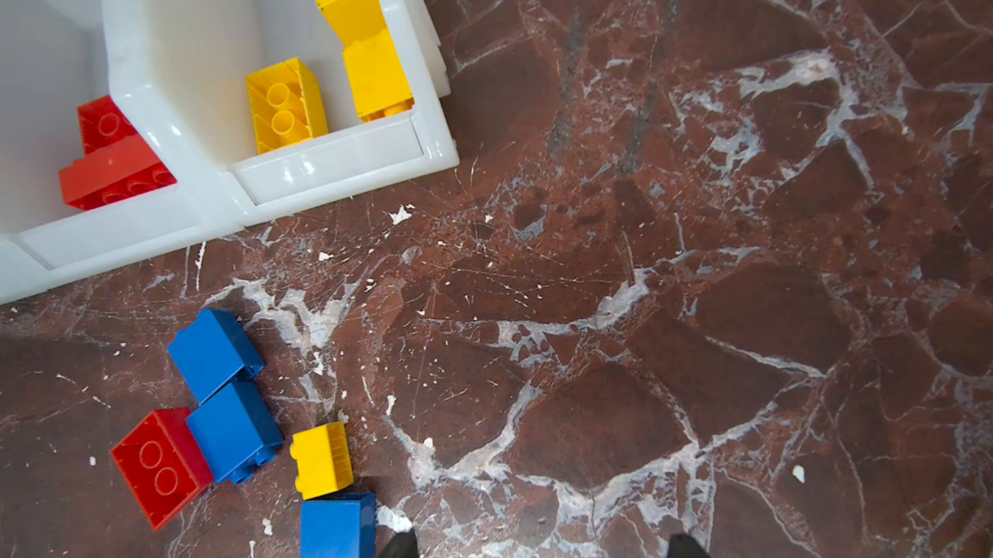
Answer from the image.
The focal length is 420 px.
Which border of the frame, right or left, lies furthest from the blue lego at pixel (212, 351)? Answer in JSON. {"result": "right"}
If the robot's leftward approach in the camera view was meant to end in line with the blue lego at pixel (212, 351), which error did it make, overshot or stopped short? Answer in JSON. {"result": "stopped short"}
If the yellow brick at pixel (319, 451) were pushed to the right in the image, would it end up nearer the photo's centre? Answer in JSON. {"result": "yes"}
